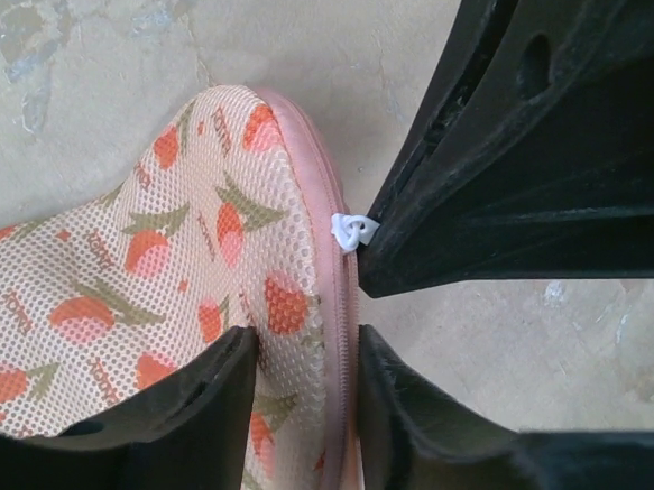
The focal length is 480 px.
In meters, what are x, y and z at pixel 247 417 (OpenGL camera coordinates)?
(-0.021, -0.046, -0.128)

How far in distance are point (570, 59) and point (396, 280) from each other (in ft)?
0.242

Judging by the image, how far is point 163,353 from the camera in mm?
220

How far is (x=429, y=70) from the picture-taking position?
0.818 ft

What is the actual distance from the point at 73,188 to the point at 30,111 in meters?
0.045

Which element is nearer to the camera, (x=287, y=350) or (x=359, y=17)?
(x=287, y=350)

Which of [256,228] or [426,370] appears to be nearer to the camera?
[256,228]

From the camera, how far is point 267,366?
0.457 feet

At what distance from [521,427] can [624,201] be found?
215 millimetres

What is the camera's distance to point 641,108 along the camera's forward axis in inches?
3.27

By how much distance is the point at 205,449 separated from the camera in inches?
3.33

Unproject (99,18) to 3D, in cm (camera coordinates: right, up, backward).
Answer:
(-11.7, 11.6, -24.9)

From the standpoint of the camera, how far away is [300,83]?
0.251 m

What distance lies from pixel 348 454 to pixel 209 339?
0.340 feet

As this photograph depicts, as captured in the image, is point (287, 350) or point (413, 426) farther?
point (287, 350)

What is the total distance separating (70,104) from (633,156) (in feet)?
0.848

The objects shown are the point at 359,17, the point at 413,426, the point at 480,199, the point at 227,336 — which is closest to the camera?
the point at 413,426

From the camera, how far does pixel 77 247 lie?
0.234 m

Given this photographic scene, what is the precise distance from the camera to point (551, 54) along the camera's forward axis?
6.5 centimetres

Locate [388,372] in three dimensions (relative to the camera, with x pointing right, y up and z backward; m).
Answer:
(0.013, -0.027, -0.100)

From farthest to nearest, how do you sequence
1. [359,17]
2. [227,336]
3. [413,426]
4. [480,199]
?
[359,17]
[227,336]
[480,199]
[413,426]

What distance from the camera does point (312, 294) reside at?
0.122 meters

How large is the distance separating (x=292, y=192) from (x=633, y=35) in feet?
0.276
